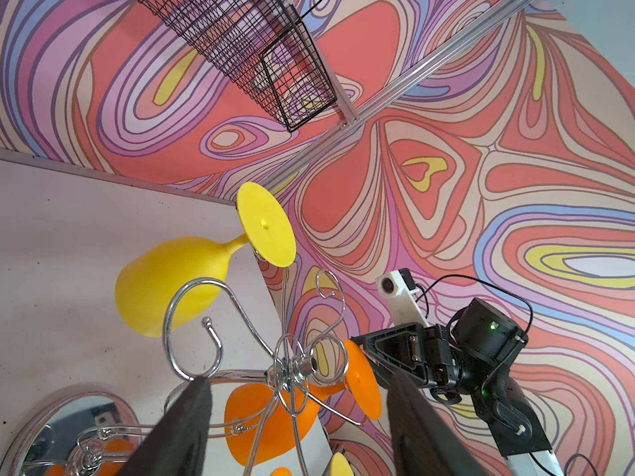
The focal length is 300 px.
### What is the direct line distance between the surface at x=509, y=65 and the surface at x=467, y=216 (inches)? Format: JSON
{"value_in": 13.8}

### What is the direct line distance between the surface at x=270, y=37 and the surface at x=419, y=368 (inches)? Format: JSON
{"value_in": 20.6}

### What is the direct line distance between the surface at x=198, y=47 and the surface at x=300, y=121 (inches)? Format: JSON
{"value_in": 8.4}

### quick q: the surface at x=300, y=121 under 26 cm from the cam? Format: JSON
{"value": false}

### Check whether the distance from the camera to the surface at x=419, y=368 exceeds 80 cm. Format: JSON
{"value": false}

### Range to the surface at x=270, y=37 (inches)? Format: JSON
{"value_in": 19.4}

